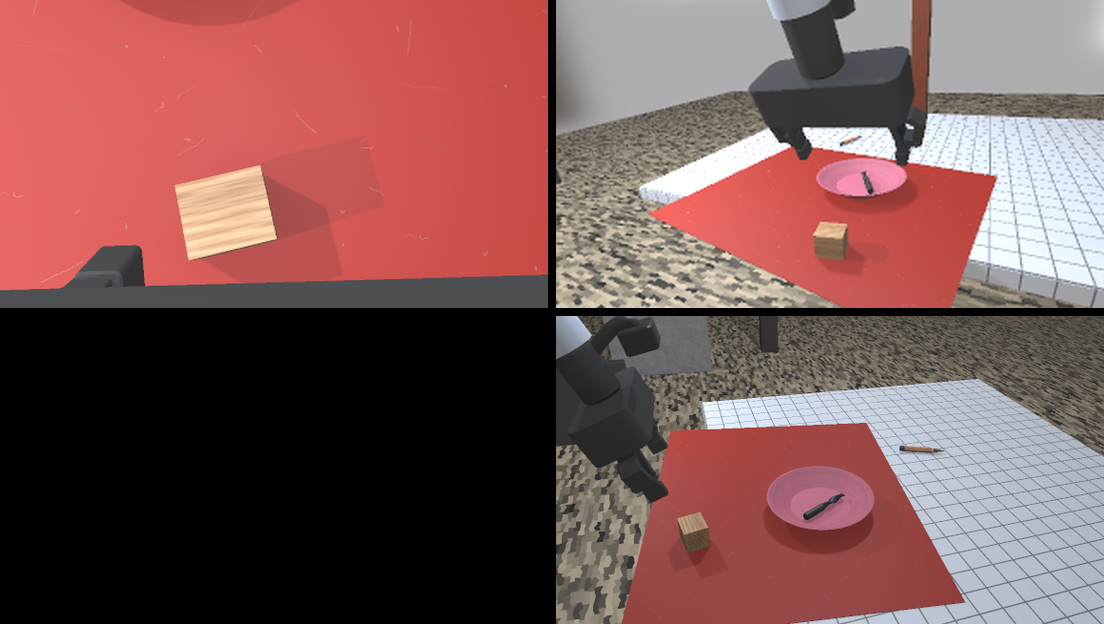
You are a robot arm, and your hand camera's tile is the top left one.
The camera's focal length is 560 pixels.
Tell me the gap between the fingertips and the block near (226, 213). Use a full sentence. The block near (226, 213) sits 0.128 m from the gripper's fingertips.
